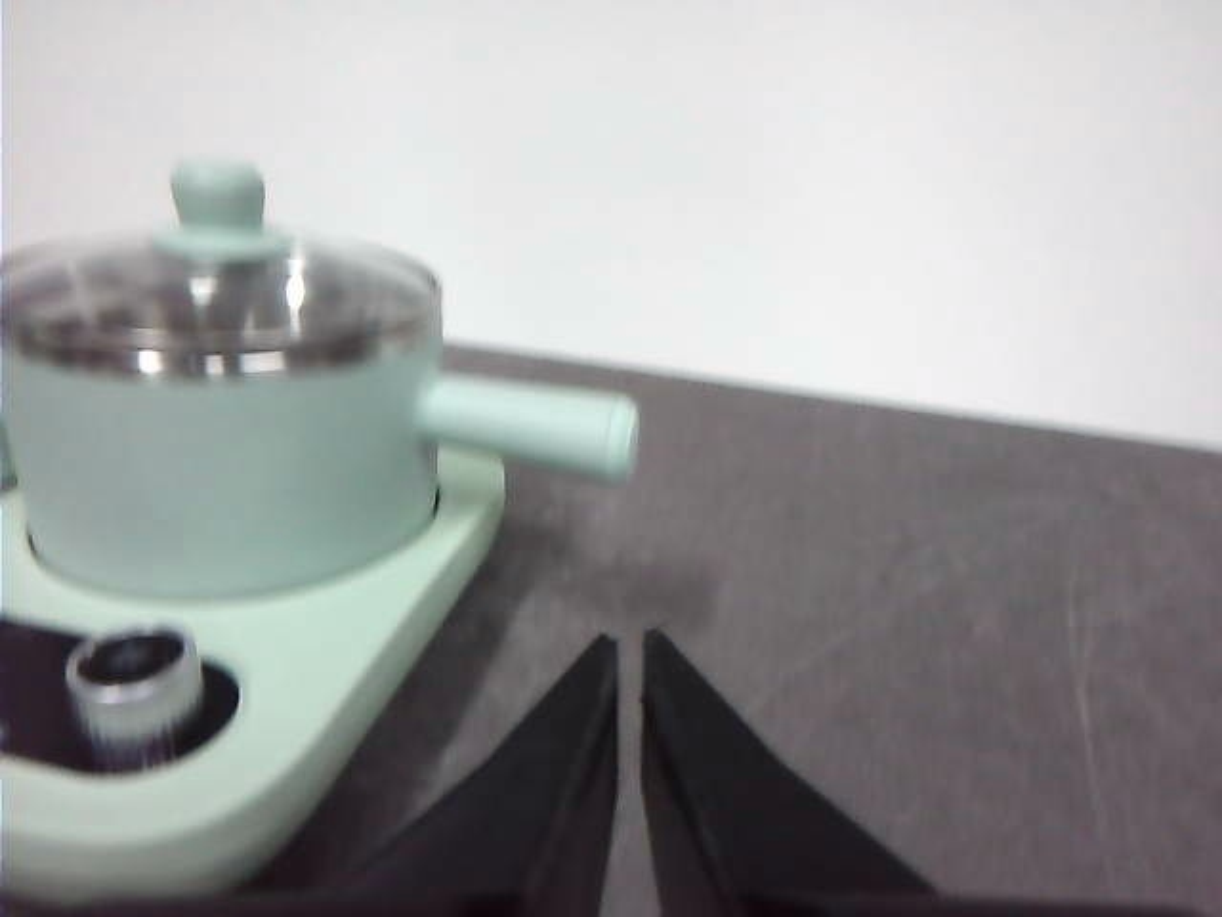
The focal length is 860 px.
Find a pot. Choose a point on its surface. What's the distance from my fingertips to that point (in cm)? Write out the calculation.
Where the fingertips would meet: at (633, 662), depth ≈ 12.3 cm
Pot: at (231, 402), depth ≈ 27.0 cm
Ahead = object depth − fingertip depth = 27.0 − 12.3 = 14.7 cm
Right of the fingertips ≈ -12.4 cm
Down from the fingertips ≈ -4.6 cm
Total distance = √(ahead² + right² + down²) = √(14.7² + (-12.4)² + (-4.6)²) = 19.8 cm
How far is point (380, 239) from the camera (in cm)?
74.4
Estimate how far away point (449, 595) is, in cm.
34.5
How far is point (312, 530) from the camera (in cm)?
30.1
